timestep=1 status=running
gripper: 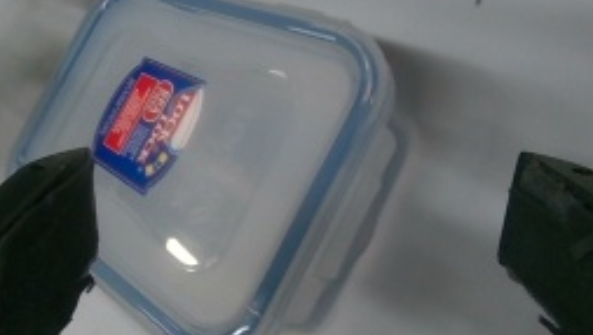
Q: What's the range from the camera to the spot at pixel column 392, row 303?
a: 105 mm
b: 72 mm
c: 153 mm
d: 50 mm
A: c
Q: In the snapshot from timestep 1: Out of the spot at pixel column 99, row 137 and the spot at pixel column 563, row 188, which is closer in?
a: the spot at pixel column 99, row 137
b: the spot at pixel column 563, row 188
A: b
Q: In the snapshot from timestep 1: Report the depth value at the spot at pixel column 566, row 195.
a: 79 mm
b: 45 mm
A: a
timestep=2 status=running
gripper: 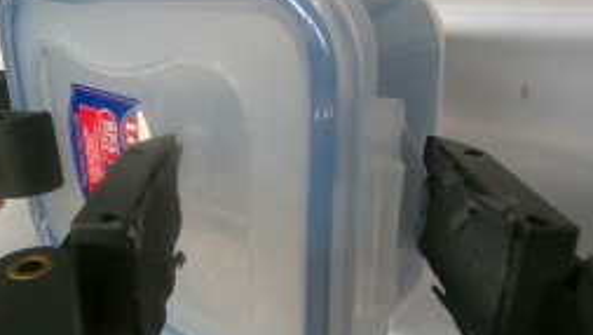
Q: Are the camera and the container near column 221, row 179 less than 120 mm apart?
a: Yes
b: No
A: a
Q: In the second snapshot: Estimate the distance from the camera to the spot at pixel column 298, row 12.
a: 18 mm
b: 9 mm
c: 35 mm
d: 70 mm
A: d
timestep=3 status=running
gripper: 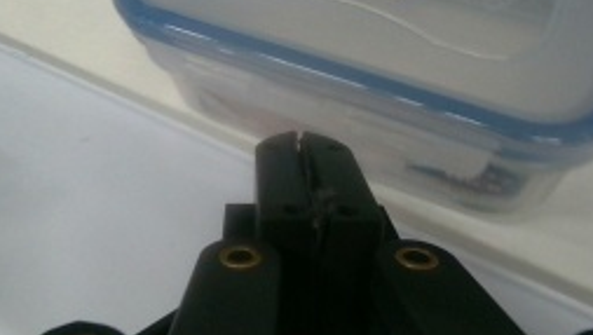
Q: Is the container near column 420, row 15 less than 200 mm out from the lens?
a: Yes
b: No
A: a
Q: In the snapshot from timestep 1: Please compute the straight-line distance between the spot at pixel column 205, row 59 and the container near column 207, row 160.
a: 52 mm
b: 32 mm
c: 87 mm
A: b
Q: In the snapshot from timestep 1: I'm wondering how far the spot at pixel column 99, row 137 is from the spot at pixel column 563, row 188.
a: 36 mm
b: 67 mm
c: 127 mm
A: c
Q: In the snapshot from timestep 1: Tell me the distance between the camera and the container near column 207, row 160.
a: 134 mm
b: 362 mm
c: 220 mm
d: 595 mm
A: a
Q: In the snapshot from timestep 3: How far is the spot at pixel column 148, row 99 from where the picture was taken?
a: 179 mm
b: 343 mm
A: a
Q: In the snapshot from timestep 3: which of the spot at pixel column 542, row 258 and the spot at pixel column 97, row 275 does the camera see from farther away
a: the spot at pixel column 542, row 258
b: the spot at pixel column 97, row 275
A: b
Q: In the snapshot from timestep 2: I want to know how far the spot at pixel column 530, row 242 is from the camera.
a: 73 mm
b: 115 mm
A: a
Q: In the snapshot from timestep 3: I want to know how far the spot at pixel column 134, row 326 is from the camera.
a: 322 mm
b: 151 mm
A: b
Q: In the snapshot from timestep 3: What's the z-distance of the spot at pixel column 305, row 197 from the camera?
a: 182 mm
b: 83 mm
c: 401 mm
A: b
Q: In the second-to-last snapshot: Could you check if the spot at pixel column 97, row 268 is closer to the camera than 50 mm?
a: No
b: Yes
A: a
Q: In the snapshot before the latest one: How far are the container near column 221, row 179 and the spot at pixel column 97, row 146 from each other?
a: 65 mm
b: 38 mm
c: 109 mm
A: a
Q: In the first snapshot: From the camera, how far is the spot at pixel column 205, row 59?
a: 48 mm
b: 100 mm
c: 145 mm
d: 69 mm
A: c
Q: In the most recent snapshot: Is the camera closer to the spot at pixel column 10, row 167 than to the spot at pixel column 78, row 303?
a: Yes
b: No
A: b
